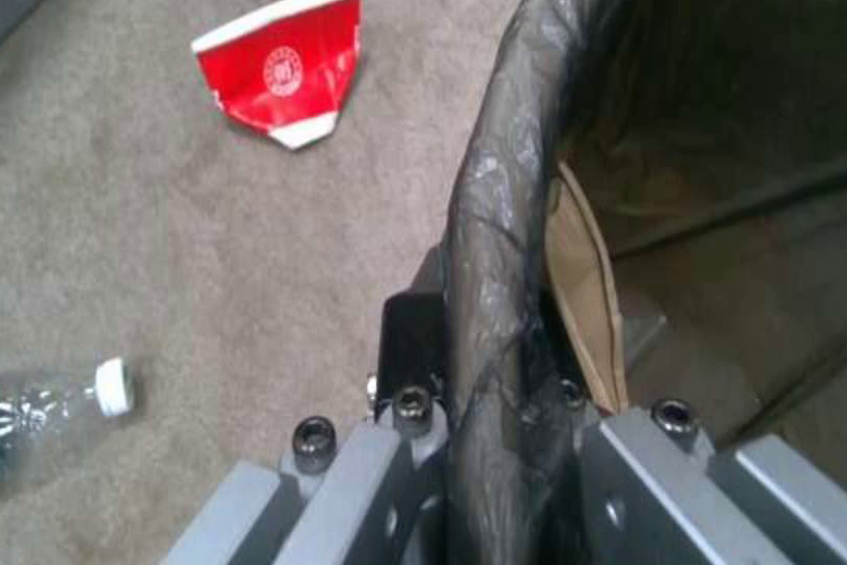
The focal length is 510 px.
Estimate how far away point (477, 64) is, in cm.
56.2
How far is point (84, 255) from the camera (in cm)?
45.3
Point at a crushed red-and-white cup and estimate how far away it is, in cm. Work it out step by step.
Location: (277, 64)
Opposite edges: (218, 106), (359, 42)
Size in the image = √((359 − 218)² + (106 − 42)²) = 155 px
True size ≈ 14.5 cm
Distance = focal length × true size / size in the image = 510 × 14.5 / 155 = 47.7 cm
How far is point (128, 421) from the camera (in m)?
0.403
